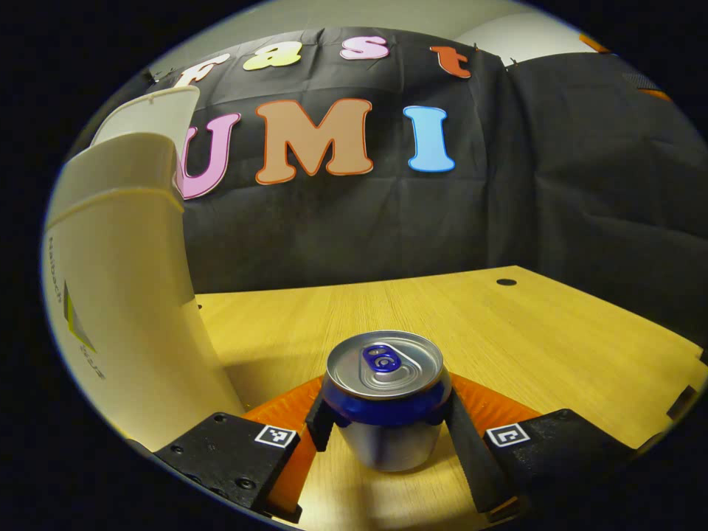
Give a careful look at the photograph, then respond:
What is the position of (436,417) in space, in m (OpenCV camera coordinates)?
(0.038, 0.088, 0.089)

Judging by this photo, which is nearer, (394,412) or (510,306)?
(394,412)

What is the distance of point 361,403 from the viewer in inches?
3.46

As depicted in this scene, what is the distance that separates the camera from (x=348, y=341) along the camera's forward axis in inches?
4.79

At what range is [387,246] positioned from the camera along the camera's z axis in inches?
27.06

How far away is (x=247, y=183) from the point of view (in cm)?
58.0

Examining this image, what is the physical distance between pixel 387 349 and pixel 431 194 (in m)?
0.636

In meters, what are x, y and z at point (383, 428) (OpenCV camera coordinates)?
(0.010, 0.084, 0.082)

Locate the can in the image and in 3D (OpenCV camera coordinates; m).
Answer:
[386, 399], at (0.012, 0.066, 0.085)

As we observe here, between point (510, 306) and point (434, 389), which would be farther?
point (510, 306)

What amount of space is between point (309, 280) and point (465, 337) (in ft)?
1.626

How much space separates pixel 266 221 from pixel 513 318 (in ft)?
2.143

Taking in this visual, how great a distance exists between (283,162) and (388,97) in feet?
1.301

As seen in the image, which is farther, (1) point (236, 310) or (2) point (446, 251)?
(2) point (446, 251)

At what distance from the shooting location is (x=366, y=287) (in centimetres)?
61.0

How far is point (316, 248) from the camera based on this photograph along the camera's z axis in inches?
26.32

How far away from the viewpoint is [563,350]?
0.667 ft

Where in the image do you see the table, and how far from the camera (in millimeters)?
[508, 332], 288 millimeters

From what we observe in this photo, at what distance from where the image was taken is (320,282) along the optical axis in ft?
2.293
